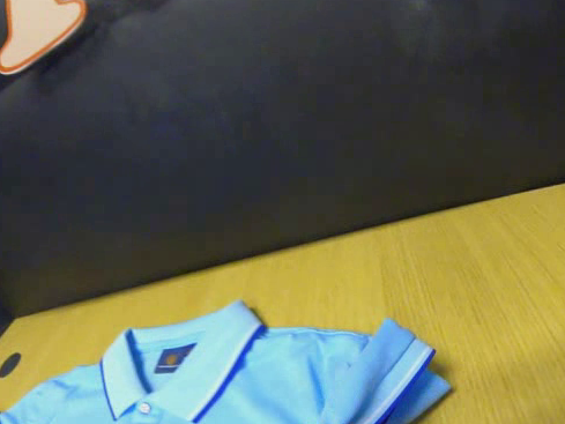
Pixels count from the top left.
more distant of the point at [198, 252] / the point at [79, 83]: the point at [198, 252]
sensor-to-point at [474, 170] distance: 0.345 m
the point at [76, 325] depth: 0.430 m
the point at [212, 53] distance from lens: 0.301 m
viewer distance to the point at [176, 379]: 0.263 m
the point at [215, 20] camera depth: 0.286 m
